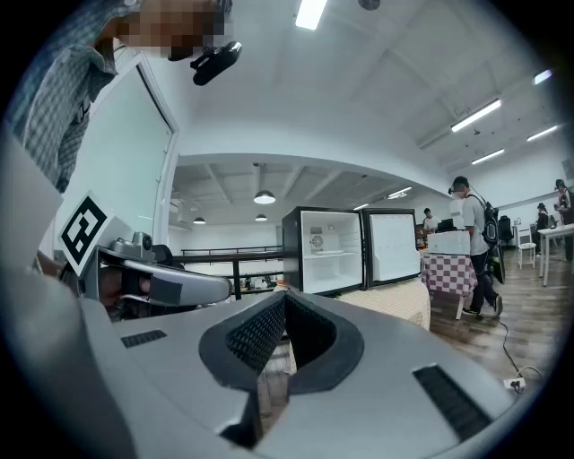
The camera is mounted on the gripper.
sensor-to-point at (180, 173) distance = 2.9 m
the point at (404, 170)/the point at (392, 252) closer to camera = the point at (392, 252)
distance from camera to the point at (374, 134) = 2.0 m
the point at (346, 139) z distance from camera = 1.8 m
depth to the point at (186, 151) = 1.3 m
